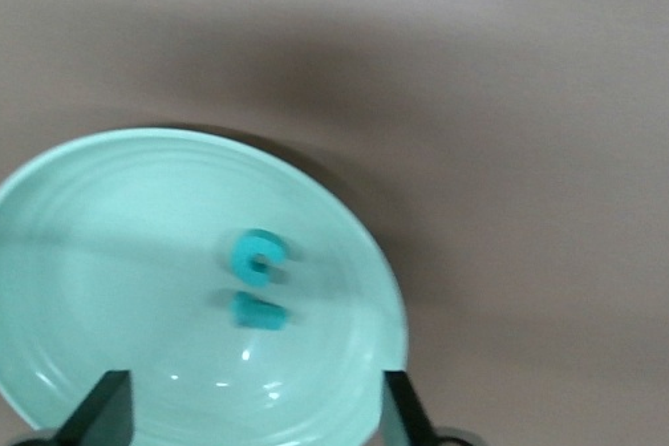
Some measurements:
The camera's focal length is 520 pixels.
Tell the distance of the fingers tips to the plate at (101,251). Measured from the fingertips, the plate is 114 millimetres away.
